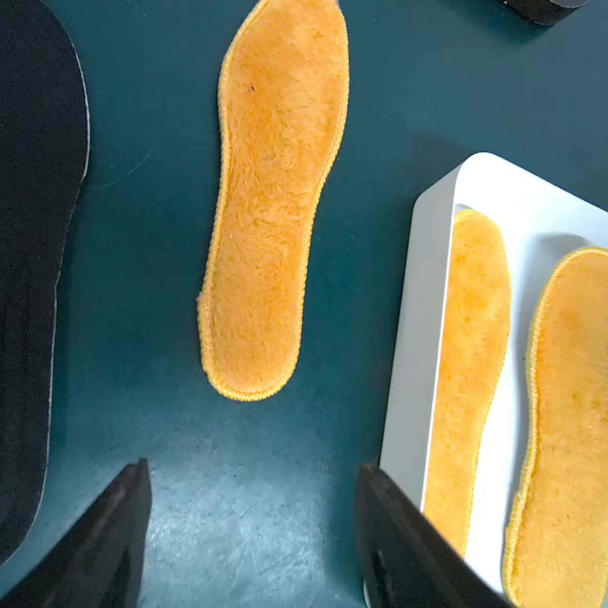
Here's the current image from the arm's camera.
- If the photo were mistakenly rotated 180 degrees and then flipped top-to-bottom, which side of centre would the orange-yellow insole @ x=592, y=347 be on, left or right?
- left
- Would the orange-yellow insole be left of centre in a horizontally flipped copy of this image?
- yes
